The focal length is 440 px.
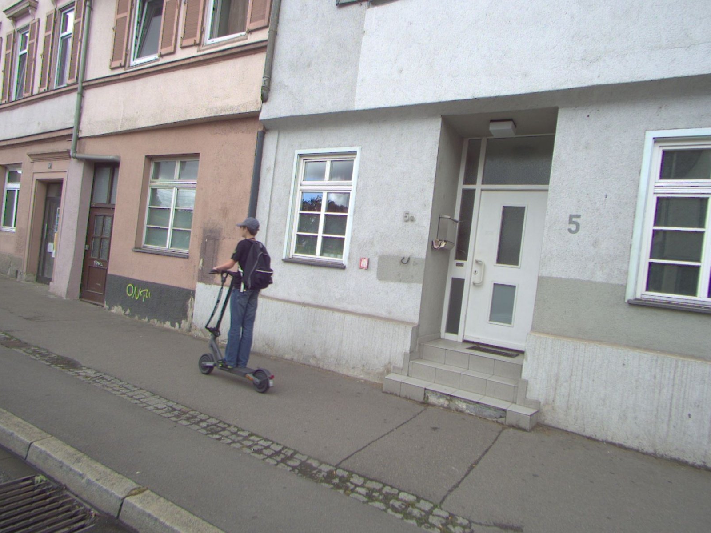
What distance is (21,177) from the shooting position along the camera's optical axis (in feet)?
37.7

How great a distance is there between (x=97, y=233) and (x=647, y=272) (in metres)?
10.3

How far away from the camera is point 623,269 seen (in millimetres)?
4552

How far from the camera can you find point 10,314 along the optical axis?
7.45 m

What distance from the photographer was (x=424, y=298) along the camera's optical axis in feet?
18.7

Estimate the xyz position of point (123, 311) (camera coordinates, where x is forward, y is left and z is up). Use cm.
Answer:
(874, 467, -87)

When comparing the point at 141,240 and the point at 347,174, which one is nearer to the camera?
the point at 347,174

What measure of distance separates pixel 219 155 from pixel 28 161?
7.18 m

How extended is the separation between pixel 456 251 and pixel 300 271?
2343mm

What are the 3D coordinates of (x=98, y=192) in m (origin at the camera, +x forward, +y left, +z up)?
(9.84, 5.78, 1.60)

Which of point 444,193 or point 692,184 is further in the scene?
point 444,193

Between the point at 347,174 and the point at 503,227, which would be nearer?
the point at 503,227

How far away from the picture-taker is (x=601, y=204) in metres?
4.71

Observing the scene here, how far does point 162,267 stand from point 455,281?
540 cm

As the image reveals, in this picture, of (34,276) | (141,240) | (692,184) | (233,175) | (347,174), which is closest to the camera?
(692,184)

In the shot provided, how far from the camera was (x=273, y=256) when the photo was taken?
15.7 ft

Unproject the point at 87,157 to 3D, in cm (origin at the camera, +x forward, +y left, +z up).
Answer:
(943, 576, 225)

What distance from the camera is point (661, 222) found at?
4473mm

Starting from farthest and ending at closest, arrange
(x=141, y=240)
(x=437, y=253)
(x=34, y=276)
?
1. (x=34, y=276)
2. (x=141, y=240)
3. (x=437, y=253)

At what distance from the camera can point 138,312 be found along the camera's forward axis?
844 cm

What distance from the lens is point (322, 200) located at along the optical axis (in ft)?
21.9

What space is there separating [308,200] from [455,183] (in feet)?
7.70

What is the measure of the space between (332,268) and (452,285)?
1.76m
